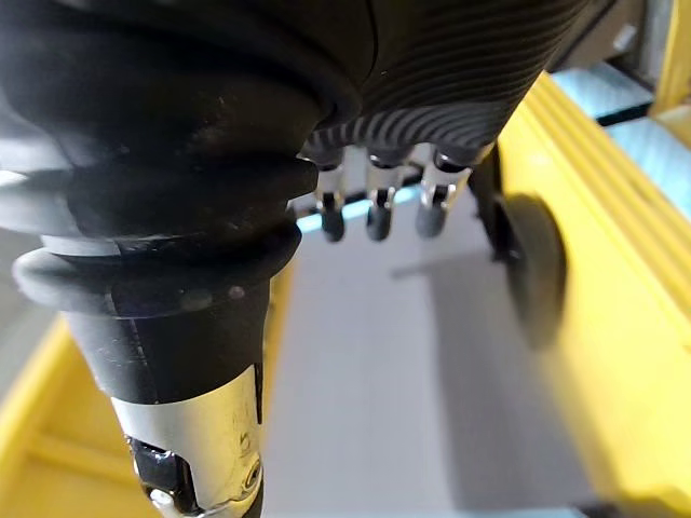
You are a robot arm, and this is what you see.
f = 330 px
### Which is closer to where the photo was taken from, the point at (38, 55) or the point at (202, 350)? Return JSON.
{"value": "point at (38, 55)"}

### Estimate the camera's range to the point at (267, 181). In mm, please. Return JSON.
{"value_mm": 60}

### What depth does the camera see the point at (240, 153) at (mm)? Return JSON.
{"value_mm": 55}

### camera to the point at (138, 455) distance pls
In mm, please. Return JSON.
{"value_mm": 84}

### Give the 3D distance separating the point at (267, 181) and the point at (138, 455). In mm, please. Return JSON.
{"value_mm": 78}

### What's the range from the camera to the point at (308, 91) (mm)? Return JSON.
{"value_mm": 57}

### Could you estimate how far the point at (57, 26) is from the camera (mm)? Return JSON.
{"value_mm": 38}

